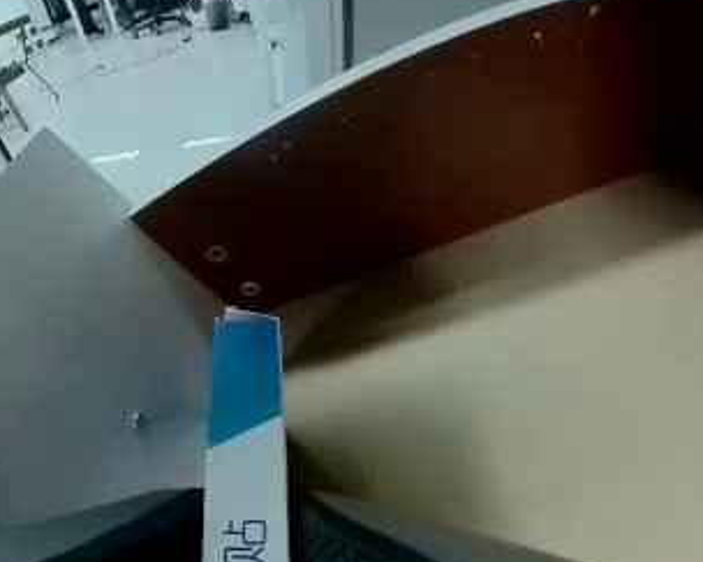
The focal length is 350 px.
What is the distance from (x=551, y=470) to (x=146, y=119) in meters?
2.028

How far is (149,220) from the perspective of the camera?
0.140m

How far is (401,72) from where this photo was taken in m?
0.115

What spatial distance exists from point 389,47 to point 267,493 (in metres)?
0.547

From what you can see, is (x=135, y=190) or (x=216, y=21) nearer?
(x=135, y=190)

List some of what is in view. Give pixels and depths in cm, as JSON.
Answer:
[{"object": "open drawer", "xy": [502, 116], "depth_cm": 13.1}]

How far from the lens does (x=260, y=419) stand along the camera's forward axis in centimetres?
9.1

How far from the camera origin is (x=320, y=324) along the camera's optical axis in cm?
19.4

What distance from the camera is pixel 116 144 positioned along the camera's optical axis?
4.536 feet

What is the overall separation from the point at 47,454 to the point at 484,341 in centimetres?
17.0

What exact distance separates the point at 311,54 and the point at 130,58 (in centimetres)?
302.7

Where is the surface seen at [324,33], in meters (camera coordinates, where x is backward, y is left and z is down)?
(-0.432, 0.019, -0.333)

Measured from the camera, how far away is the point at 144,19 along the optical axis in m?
3.116

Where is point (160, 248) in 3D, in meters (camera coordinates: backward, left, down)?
(-0.153, 0.091, -0.018)

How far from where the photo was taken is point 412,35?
0.457 meters

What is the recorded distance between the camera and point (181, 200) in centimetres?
13.6

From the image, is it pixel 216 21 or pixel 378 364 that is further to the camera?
pixel 216 21

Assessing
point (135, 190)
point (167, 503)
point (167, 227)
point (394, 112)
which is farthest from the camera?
point (135, 190)
